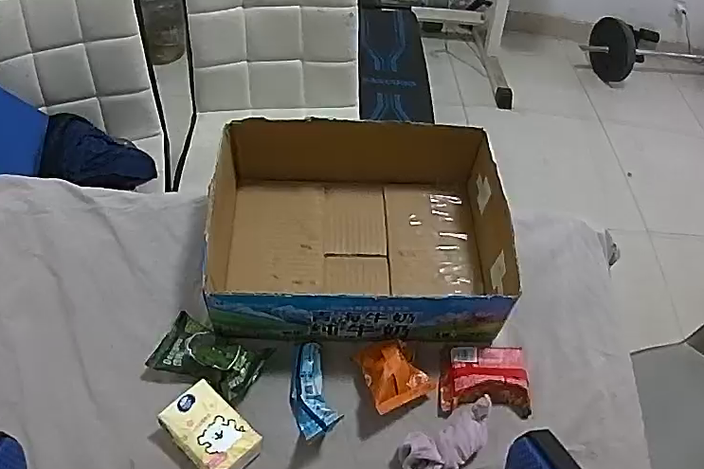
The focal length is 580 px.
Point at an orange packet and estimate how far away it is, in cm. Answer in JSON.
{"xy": [391, 375], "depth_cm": 57.5}
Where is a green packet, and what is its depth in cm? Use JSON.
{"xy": [207, 356], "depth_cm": 62.4}
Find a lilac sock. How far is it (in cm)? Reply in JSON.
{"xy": [446, 449], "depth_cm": 55.7}
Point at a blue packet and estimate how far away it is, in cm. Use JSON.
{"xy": [311, 389], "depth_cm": 60.0}
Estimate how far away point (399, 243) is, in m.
0.709
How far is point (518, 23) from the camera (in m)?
2.153
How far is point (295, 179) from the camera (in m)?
0.775
